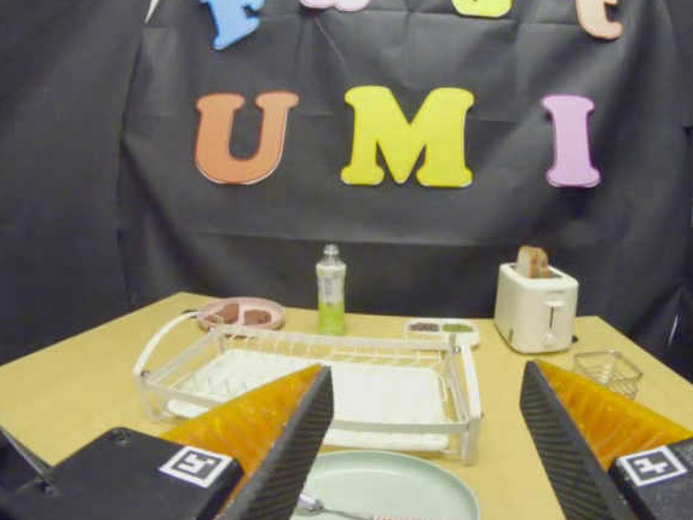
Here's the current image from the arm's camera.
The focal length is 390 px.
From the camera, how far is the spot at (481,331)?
81cm.

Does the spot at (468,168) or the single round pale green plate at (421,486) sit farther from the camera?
The spot at (468,168).

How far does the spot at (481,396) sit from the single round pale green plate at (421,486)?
24cm.

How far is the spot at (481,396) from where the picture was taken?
52cm.

